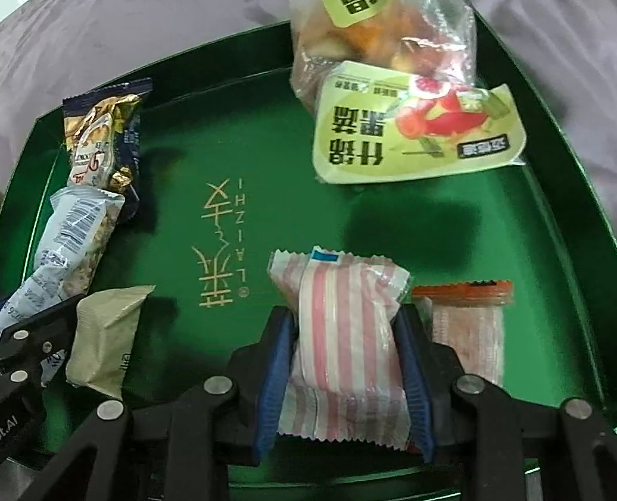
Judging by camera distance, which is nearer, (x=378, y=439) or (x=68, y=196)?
(x=378, y=439)

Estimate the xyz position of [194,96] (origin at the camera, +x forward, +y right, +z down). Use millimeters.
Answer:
(202, -72, -92)

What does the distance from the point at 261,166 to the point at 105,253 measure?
3.63 inches

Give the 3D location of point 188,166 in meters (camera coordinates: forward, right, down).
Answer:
(0.179, -0.063, -0.042)

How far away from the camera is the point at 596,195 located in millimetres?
97

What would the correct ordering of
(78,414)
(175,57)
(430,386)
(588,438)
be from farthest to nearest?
(175,57) > (78,414) > (430,386) > (588,438)

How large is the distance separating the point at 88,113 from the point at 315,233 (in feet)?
0.496

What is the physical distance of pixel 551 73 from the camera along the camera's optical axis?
0.451 ft

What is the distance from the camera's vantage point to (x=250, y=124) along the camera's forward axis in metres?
0.181

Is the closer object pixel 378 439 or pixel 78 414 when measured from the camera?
pixel 378 439

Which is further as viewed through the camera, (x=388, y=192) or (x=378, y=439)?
(x=388, y=192)

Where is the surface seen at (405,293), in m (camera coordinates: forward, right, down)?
(0.114, 0.031, 0.014)

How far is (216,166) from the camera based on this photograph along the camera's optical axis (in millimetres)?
174

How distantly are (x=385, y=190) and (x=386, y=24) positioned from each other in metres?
0.068

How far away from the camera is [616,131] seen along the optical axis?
120 millimetres

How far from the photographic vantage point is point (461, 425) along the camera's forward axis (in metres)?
0.067

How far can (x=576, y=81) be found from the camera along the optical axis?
0.439 feet

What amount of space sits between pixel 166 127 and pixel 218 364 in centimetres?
14.0

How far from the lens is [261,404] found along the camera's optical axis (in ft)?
0.247

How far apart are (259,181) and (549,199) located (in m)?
0.128

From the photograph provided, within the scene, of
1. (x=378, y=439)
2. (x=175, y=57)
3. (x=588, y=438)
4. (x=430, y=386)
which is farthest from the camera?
(x=175, y=57)

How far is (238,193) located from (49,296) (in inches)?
4.01

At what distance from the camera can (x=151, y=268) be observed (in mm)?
158
